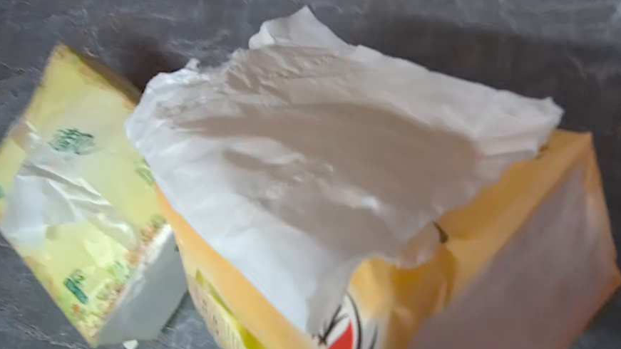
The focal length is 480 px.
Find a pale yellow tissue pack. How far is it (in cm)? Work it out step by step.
Position in the image: (64, 189)
Opposite edges: (27, 107), (178, 303)
Size in pixels = sqrt((178 - 27)**2 + (303 - 107)**2) = 247 px
True size ~ 12.2 cm
Distance from the camera = focal length * true size / size in pixels = 480 * 12.2 / 247 = 23.7 cm
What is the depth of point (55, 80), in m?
0.247
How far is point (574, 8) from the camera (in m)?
0.225
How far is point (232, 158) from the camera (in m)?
0.133
